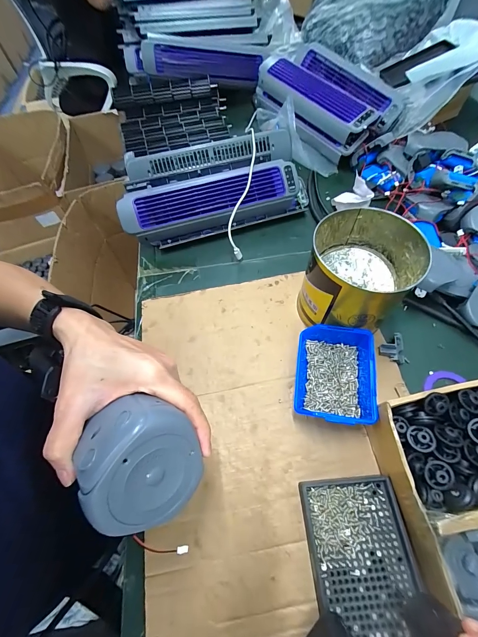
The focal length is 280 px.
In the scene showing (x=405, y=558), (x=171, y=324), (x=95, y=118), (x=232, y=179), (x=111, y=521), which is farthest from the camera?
(x=95, y=118)

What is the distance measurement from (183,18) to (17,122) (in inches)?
37.91

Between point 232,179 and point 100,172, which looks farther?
point 100,172

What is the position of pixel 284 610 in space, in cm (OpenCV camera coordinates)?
(4.1, 26.7, 25.1)

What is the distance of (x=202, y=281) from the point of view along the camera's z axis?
44.2 cm

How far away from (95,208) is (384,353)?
3.132 feet

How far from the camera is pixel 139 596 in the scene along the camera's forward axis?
0.264 m

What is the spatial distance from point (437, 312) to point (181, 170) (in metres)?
0.465

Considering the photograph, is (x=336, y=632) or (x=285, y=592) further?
(x=285, y=592)

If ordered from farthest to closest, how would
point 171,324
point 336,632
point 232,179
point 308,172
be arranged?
1. point 308,172
2. point 232,179
3. point 171,324
4. point 336,632

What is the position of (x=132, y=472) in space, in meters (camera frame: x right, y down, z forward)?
(-0.068, 0.099, 0.176)

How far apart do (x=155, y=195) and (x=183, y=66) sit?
1.162ft

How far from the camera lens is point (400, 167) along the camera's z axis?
1.660 feet

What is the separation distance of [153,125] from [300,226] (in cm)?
39.9

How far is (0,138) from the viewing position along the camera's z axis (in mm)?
1130

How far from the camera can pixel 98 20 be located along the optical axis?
2.646ft

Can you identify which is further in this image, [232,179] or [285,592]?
[232,179]

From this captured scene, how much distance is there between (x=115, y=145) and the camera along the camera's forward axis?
1.097m

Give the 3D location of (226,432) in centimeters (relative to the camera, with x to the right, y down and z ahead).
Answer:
(-1.5, 13.5, 32.6)

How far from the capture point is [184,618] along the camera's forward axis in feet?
0.827

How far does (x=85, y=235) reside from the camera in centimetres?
85.5

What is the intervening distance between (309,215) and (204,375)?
1.109 feet

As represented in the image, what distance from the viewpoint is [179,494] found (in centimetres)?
19.8
